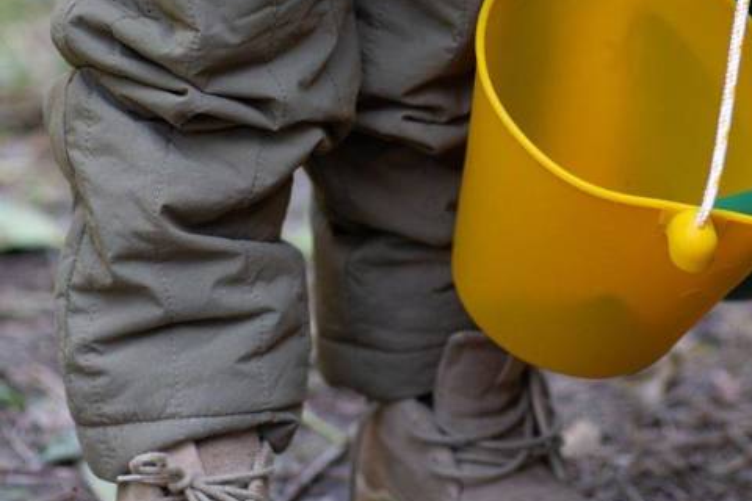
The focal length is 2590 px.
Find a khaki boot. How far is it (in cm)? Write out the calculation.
Pixel: (467, 451)
Endpoints: (354, 467), (558, 442)
Size in pixels = sqrt((558 - 354)^2 + (467 - 442)^2) = 206 px
Physical size: about 9.3 cm
Distance from the camera = focal length * physical size / size in pixels = 2590 * 9.3 / 206 = 116.9 cm
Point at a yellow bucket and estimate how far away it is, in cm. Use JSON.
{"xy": [622, 119], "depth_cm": 115.6}
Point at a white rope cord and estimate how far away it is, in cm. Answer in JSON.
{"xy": [729, 94], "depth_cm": 101.7}
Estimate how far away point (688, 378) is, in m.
1.398
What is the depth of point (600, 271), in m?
1.025
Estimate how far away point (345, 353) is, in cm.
117.7
